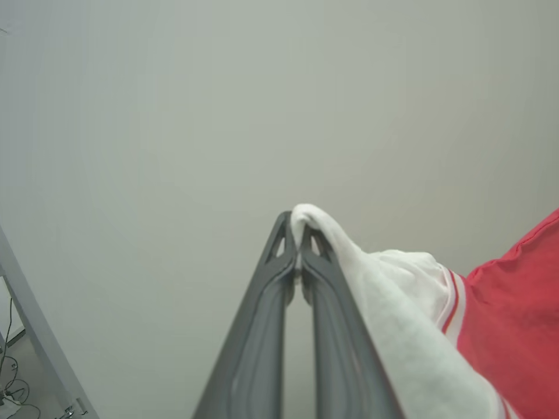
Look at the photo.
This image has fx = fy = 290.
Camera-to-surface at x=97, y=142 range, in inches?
15.2

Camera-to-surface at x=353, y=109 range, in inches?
17.5

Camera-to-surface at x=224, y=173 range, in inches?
16.7

